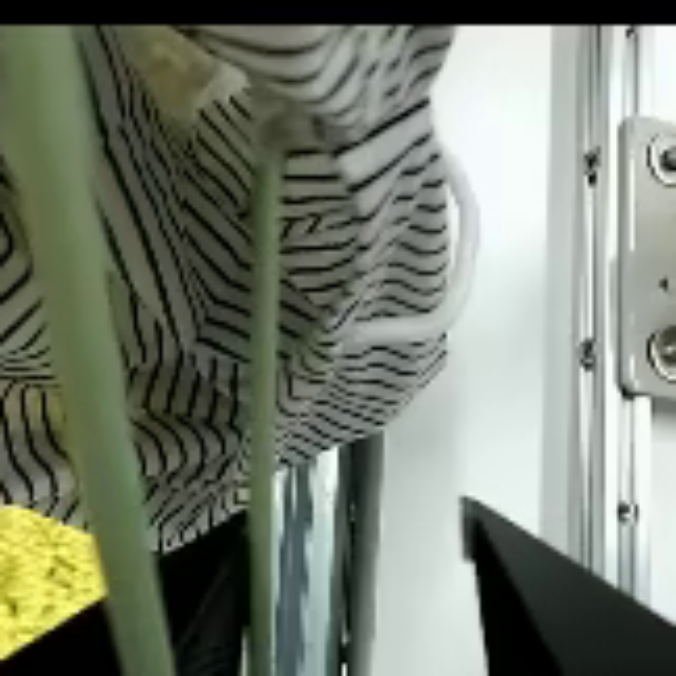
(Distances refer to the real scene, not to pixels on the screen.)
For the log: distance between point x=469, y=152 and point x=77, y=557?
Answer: 185 millimetres
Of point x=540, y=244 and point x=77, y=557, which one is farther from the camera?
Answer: Point x=540, y=244 is deeper.
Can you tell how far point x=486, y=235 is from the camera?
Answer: 343 millimetres, roughly.
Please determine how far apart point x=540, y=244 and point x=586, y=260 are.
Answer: Close to 17 millimetres.
